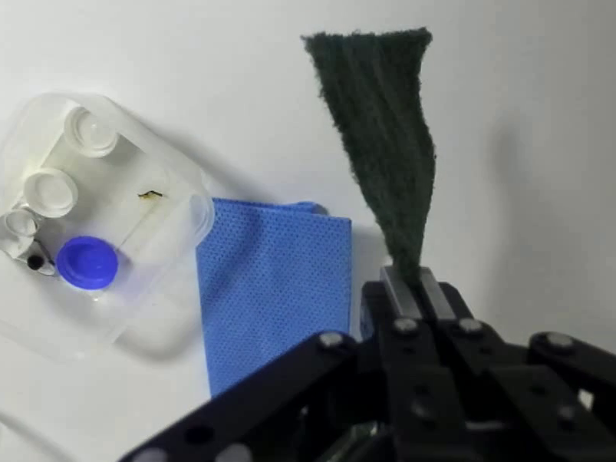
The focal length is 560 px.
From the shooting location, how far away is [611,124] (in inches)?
13.74

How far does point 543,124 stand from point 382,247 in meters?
0.13

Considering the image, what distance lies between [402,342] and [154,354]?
0.36m

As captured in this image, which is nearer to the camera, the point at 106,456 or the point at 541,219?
the point at 541,219

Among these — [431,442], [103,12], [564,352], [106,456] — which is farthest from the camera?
[106,456]

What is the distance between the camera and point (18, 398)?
465mm

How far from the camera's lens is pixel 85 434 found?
489 millimetres

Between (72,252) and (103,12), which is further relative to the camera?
(72,252)

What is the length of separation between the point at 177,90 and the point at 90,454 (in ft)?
1.15

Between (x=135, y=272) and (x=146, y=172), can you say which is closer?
(x=146, y=172)

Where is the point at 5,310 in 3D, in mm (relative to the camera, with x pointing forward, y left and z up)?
(418, 224, -59)

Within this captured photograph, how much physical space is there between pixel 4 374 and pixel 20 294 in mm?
88

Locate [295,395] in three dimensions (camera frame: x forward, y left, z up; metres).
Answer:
(0.104, 0.002, -0.031)

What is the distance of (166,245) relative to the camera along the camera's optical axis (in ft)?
1.28

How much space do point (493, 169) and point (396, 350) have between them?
0.28m

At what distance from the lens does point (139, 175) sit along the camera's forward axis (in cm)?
36.3

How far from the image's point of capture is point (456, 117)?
13.54 inches

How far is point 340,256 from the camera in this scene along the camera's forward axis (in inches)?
14.06

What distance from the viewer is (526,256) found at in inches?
15.69

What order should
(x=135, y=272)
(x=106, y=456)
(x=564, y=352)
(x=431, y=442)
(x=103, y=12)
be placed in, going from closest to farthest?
(x=431, y=442), (x=564, y=352), (x=103, y=12), (x=135, y=272), (x=106, y=456)

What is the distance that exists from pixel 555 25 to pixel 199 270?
10.65 inches

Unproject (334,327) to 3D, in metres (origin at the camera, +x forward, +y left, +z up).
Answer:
(0.383, -0.018, -0.066)

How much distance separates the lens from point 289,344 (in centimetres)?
40.5
